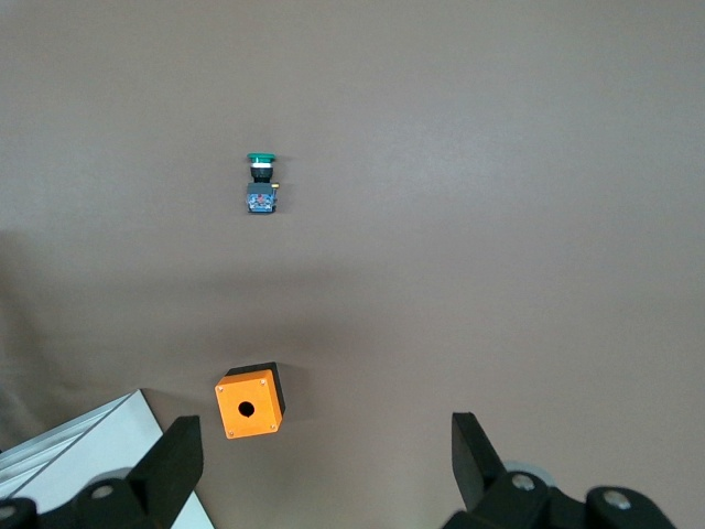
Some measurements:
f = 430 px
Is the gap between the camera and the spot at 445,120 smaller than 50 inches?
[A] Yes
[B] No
A
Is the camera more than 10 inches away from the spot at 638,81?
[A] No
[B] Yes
B
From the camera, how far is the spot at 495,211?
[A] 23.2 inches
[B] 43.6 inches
A
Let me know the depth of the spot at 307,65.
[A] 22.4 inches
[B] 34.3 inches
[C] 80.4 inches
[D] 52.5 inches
A
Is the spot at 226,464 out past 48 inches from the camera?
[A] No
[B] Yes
A
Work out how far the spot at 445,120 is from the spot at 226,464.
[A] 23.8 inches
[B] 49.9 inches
A
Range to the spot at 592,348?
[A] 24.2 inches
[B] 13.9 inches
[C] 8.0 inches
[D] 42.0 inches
A
